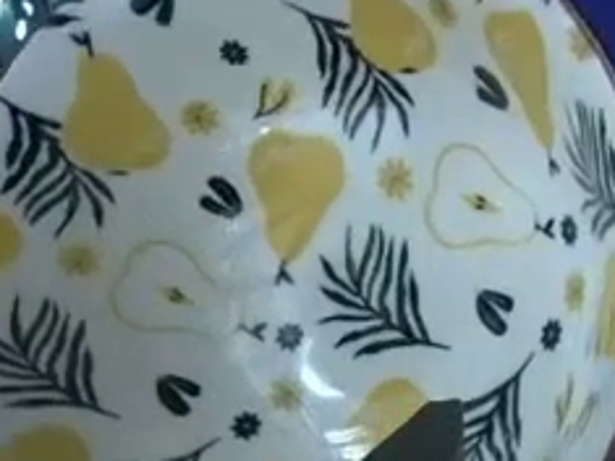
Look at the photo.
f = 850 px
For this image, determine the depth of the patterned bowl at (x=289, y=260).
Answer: 0.177 metres
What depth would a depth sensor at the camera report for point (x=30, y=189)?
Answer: 0.174 metres
